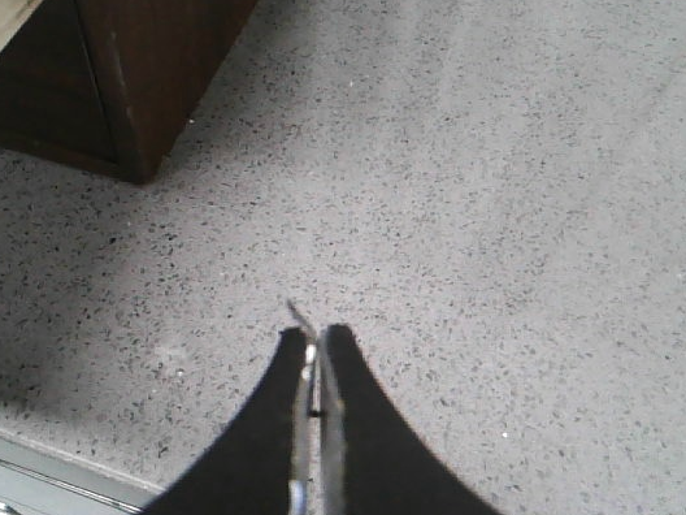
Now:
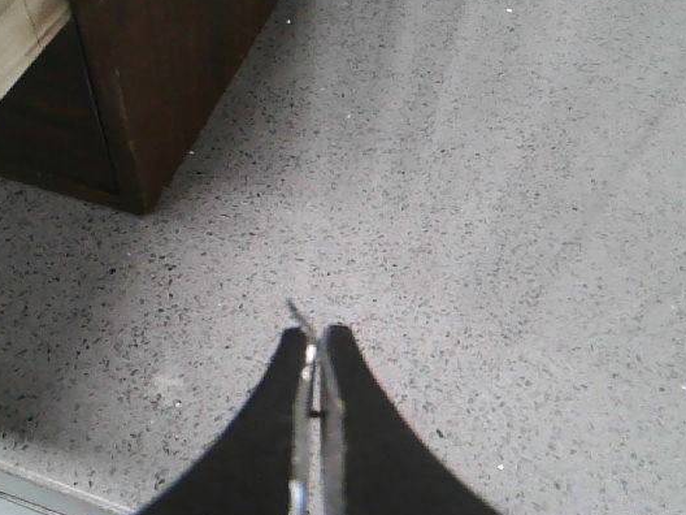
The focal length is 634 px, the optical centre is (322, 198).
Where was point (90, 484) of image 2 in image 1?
[92, 452]
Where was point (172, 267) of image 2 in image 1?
[172, 236]
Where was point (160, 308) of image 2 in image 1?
[161, 278]
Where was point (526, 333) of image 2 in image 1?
[531, 302]
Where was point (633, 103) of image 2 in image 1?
[641, 70]
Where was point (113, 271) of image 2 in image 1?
[113, 240]
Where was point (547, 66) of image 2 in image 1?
[554, 33]
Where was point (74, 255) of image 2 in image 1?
[73, 225]
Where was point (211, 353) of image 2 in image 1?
[213, 322]
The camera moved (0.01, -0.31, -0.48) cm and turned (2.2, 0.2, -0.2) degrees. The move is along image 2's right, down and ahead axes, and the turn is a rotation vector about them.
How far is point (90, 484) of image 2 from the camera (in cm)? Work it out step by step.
Same point in image 1: (92, 452)
Lens distortion: small
Corrected for the turn = (92, 452) rotated by (-2.2, -0.2, 0.2) degrees = (85, 480)
Disparity in x = 85 - 90 = -5 px, too small to triangulate
Depth by eye: about 24.3 cm
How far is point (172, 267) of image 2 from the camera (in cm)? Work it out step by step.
Same point in image 1: (172, 236)
Lens distortion: small
Corrected for the turn = (172, 236) rotated by (-2.2, -0.2, 0.2) degrees = (169, 260)
Disparity in y = 260 - 267 = -7 px, too small to triangulate
Depth by eye: about 30.4 cm
